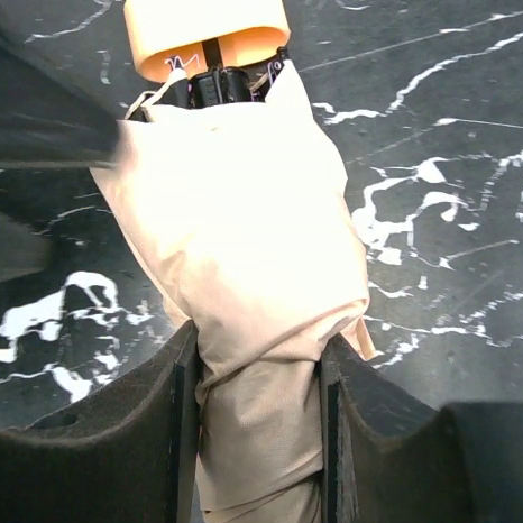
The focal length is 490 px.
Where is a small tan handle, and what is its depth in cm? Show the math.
Location: (172, 25)
Edge pixels: (129, 41), (287, 41)
Size in pixels = 287 − 129 = 158 px
Physical size ≈ 5.2 cm
Depth = focal length × physical size / size in pixels = 490 × 5.2 / 158 = 16.1 cm
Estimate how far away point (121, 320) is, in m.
0.186
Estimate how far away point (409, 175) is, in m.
0.179
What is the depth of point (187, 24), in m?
0.152
